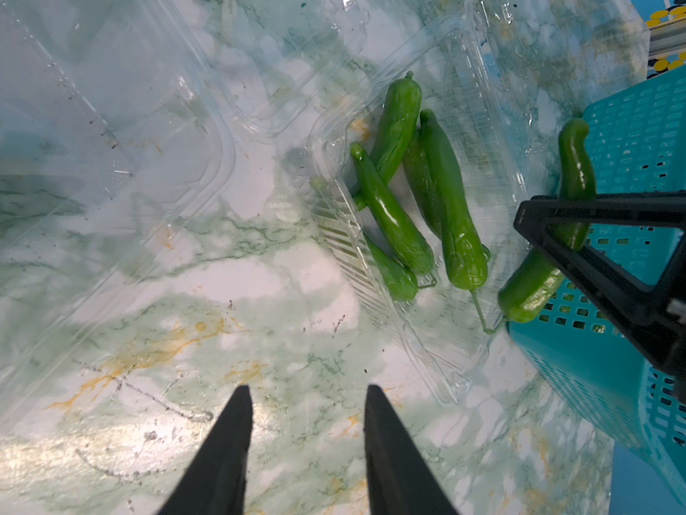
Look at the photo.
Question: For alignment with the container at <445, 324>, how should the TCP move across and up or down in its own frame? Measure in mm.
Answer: Right 115 mm, then down 115 mm.

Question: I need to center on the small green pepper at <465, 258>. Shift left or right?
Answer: Right.

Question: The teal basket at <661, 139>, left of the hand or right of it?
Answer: Right.

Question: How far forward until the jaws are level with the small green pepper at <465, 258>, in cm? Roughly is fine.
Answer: 11 cm.

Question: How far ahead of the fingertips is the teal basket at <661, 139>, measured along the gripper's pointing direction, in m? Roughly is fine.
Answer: 0.23 m.

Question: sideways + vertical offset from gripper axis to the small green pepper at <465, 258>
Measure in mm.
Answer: Right 100 mm, then down 32 mm.

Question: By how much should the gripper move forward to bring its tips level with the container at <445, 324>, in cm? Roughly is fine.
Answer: 15 cm.

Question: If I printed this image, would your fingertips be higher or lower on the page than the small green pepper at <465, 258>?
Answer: Lower.

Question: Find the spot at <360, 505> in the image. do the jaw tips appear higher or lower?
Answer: Higher.

